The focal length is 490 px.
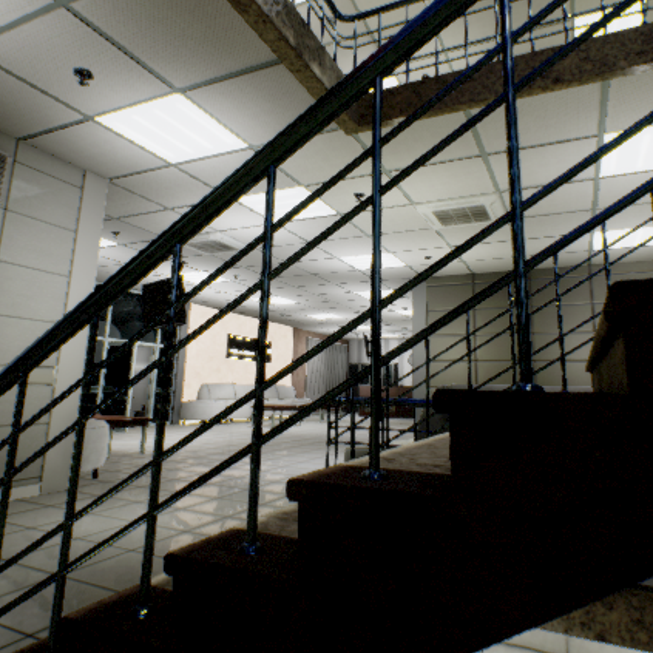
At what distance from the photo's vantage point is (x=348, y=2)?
707 cm

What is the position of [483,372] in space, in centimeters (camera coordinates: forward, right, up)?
(922, 293, -81)

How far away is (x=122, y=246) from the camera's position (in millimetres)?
8272

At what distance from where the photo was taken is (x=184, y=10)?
2.87 m

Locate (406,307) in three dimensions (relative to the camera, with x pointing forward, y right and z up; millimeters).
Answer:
(13644, 2239, 570)

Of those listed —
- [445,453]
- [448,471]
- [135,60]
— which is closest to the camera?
[448,471]

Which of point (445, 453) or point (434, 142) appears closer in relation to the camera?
point (445, 453)

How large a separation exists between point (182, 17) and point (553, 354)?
7.96 metres

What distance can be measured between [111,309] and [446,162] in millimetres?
9407

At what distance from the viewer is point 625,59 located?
314 cm

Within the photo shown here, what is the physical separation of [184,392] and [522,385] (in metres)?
13.7

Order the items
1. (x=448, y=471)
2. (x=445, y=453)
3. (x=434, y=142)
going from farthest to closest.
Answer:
(x=434, y=142) → (x=445, y=453) → (x=448, y=471)

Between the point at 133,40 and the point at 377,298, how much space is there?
3.14 m

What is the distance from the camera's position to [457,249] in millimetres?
985

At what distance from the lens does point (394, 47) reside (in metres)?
1.08

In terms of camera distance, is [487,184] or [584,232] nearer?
[584,232]

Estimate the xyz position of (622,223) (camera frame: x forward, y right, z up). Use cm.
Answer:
(640, 395, 140)

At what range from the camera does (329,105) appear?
1145 mm

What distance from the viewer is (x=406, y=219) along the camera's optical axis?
6.54 metres

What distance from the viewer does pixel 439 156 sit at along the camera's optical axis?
4.68 metres

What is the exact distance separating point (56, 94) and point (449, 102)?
3.13 m

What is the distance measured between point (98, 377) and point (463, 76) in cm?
1185
